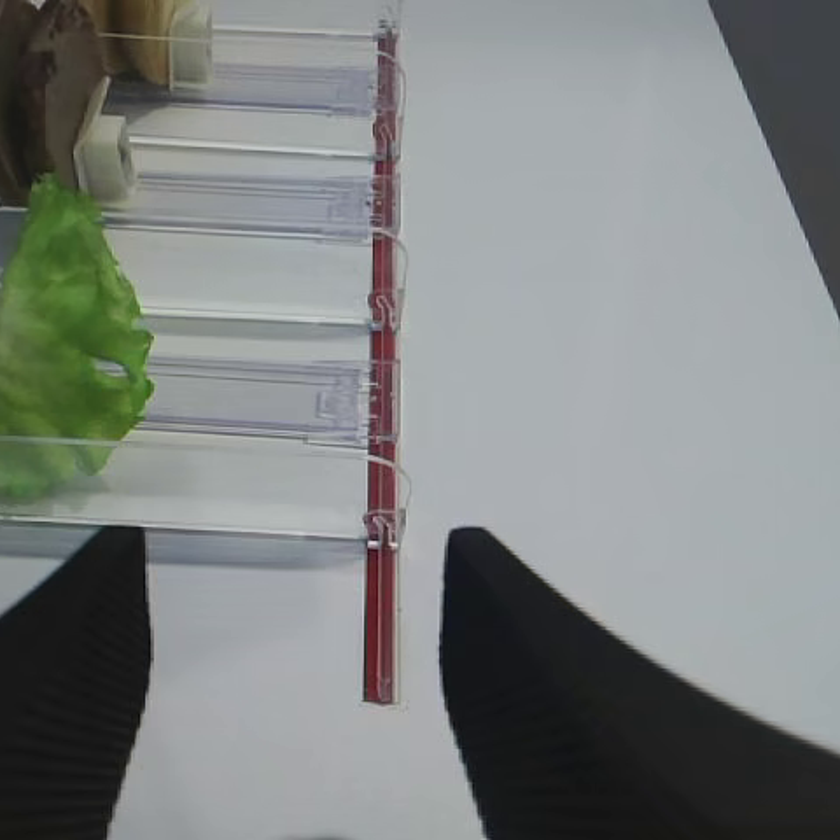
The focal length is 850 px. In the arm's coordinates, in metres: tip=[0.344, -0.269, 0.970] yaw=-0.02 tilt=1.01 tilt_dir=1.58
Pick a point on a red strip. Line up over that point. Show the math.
Red strip: at (384, 597)
Spot straight below the gripper: (327, 808)
Offset right in the image ~ 0.021 m
Offset up in the image ~ 0.067 m
Image right, in the arm's axes = (cos(yaw), sin(yaw)) = (cos(-0.02), sin(-0.02)) = (1.000, -0.020)
Image up, in the arm's axes = (-sin(yaw), cos(yaw)) = (0.020, 1.000)
Move = offset right * image right + offset up * image up = 0.021 * (1.000, -0.020) + 0.067 * (0.020, 1.000) = (0.022, 0.067) m
Goal = tip + move = (0.344, -0.269) + (0.022, 0.067) = (0.366, -0.202) m
Distance to move = sqrt(0.022**2 + 0.067**2) = 0.071 m
Lined up before moving (within 0.02 m)? 0.071 >= 0.02, so no
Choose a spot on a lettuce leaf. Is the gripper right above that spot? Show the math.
Lettuce leaf: at (44, 359)
Spot straight below the gripper: (327, 808)
Offset right in the image ~ -0.093 m
Offset up in the image ~ 0.130 m
Image right, in the arm's axes = (cos(yaw), sin(yaw)) = (cos(-0.02), sin(-0.02)) = (1.000, -0.020)
Image up, in the arm's axes = (-sin(yaw), cos(yaw)) = (0.020, 1.000)
Move = offset right * image right + offset up * image up = -0.093 * (1.000, -0.020) + 0.130 * (0.020, 1.000) = (-0.090, 0.132) m
Goal = tip + move = (0.344, -0.269) + (-0.090, 0.132) = (0.254, -0.137) m
Distance to move = sqrt((-0.090)**2 + 0.132**2) = 0.160 m
Lined up (within 0.02 m)? 0.160 >= 0.02, so no
